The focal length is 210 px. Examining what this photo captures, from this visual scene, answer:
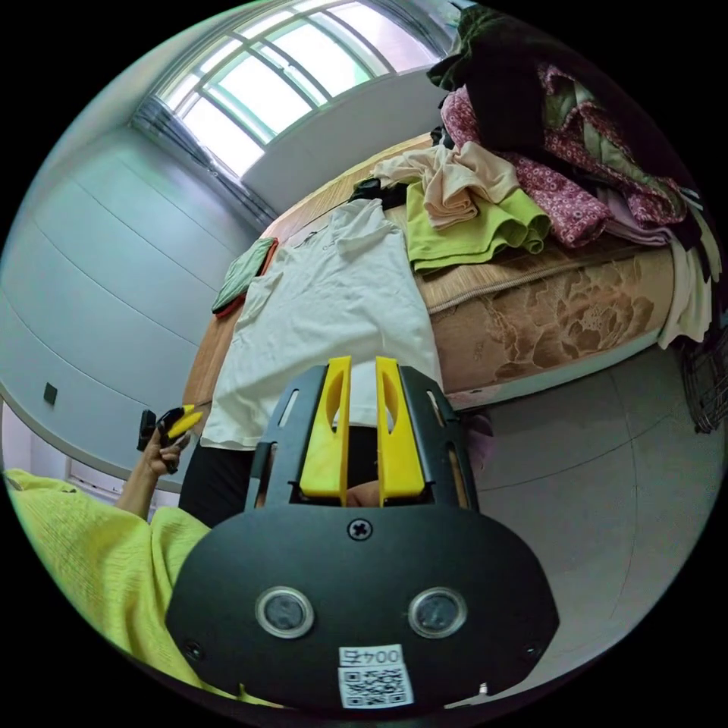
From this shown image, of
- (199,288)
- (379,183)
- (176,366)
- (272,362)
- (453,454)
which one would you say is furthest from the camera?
(199,288)

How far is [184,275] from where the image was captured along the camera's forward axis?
1232mm

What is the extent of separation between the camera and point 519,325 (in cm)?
22.4

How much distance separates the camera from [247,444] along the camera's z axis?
1.273 feet

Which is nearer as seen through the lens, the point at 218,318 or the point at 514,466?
the point at 514,466

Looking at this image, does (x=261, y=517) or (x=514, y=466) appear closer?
(x=261, y=517)

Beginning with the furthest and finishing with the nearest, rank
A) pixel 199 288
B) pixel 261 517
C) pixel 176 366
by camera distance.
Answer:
pixel 199 288 → pixel 176 366 → pixel 261 517

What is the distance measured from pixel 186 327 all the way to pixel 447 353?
1.75 metres

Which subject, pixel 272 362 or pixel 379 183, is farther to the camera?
pixel 379 183

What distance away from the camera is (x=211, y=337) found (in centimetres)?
78.8

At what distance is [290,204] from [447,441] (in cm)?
262.4

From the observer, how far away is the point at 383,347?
0.28 meters

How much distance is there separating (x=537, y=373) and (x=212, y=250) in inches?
92.69

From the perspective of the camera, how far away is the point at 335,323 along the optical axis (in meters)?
0.34

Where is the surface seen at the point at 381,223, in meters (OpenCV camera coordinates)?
(0.039, -0.335, 0.423)

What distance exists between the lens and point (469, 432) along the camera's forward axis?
60.1cm

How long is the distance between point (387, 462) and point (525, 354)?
0.28 meters

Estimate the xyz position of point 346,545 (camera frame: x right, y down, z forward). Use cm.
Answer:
(-0.5, 4.3, 4.1)

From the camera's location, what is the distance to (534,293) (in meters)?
0.20

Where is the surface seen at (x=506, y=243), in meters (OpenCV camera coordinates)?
(0.179, -0.157, 0.203)

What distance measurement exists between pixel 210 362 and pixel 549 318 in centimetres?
93.7

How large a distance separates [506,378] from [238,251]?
2.44m

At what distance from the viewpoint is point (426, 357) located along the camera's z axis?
0.23 m
